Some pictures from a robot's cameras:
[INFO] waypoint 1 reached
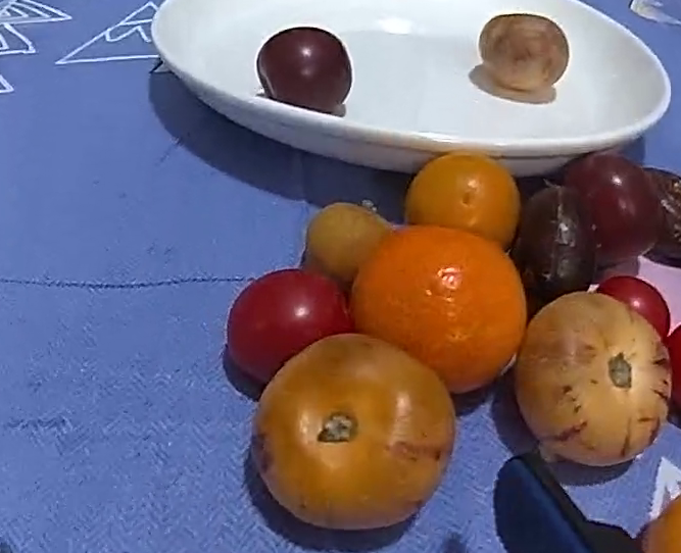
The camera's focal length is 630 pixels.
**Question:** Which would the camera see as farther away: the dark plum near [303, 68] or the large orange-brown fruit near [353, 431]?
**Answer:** The dark plum.

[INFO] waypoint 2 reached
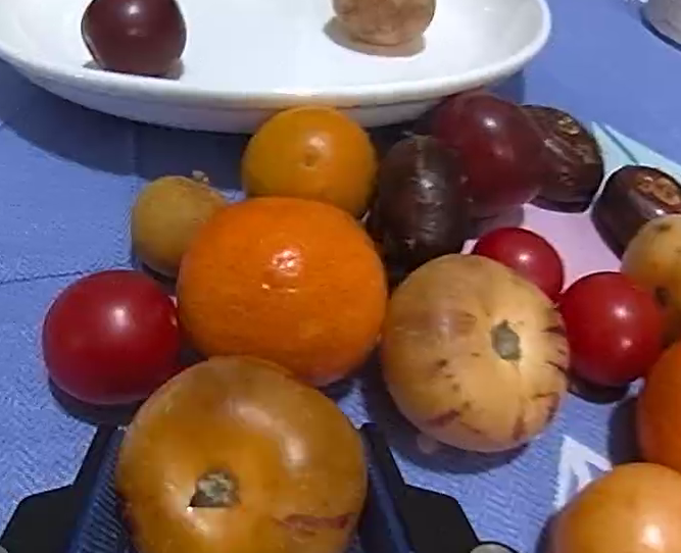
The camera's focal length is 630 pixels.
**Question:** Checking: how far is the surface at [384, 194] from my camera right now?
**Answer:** 16.0 centimeters.

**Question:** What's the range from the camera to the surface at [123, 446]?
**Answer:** 10.3 centimeters.

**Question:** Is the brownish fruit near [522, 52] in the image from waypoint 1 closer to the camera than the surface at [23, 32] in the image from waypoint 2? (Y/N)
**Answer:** N.

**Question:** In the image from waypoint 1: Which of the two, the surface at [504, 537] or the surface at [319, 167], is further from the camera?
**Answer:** The surface at [319, 167].

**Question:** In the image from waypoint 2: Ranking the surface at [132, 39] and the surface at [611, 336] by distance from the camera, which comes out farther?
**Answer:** The surface at [132, 39].

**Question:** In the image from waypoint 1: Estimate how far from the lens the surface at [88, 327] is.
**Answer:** 17.9 centimeters.

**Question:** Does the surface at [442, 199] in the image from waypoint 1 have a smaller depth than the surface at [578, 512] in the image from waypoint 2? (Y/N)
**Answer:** N.

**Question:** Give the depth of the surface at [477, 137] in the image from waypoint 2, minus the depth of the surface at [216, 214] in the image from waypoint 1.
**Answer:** -4.3 centimeters.

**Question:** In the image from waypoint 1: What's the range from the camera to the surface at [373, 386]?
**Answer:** 12.9 centimeters.

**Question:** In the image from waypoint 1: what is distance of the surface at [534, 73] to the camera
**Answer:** 26.4 centimeters.

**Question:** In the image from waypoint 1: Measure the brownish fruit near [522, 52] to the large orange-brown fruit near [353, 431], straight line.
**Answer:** 20.6 centimeters.

